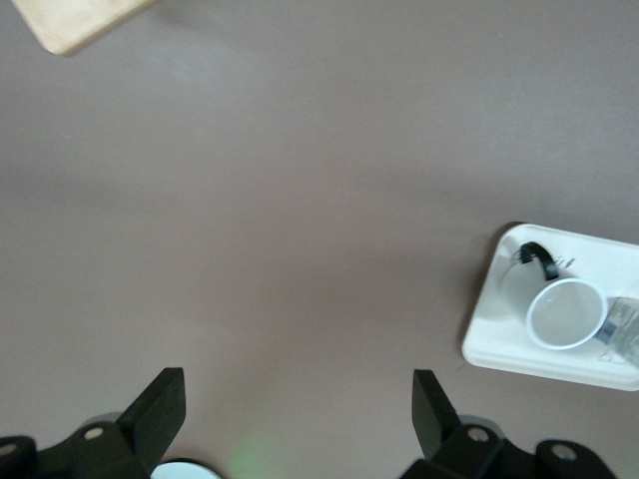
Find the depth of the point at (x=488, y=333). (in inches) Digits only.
21.9

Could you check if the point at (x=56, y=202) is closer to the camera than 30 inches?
yep

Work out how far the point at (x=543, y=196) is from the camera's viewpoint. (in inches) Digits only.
19.7

